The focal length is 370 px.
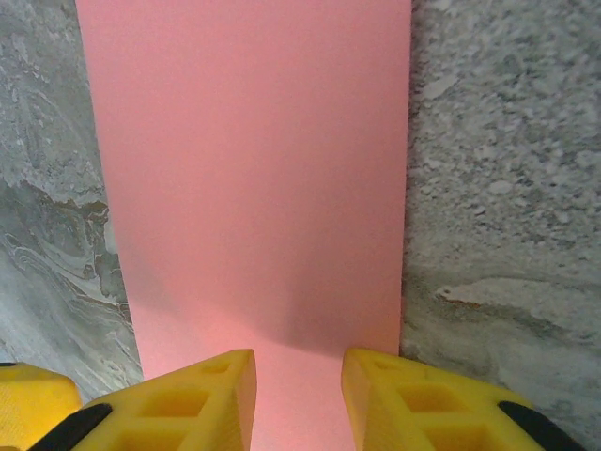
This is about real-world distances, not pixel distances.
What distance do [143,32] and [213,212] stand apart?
5.1cm

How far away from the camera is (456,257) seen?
71 mm

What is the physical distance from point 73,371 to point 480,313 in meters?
0.20

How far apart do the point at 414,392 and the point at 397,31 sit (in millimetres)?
67

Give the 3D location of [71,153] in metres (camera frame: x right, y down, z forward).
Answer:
(-0.083, -0.026, 0.131)

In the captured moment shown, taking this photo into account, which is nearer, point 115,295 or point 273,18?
point 273,18

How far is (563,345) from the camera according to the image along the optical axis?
0.215 ft

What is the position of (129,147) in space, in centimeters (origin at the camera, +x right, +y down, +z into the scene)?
(-5.3, -2.4, 11.2)

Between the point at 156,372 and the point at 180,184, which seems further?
the point at 156,372

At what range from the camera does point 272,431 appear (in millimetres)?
115

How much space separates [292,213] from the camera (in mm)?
87

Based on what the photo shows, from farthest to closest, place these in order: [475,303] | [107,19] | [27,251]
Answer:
[27,251]
[107,19]
[475,303]

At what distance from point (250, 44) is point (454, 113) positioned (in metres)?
0.05

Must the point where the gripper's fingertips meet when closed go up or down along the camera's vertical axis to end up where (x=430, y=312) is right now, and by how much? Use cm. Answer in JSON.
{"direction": "up", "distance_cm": 1.7}

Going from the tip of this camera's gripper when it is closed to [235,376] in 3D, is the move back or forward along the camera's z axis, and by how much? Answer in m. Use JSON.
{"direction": "back", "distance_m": 0.019}

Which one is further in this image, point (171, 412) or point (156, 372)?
point (156, 372)

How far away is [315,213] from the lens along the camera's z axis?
0.08m

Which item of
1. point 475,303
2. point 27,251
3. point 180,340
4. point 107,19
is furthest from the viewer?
point 27,251

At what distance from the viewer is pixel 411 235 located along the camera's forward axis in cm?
7.4

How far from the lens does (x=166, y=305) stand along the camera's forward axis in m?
0.13

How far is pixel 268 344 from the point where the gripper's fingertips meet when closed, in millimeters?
16

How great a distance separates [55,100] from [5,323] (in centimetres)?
17.6

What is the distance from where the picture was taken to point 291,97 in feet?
0.26

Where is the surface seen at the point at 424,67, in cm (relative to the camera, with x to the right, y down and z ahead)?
(2.2, -2.8, 6.4)

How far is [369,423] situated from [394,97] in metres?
0.06

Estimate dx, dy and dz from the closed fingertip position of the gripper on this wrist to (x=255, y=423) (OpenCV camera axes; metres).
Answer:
(-0.016, 0.029, 0.025)

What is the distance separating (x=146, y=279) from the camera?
12.8 cm
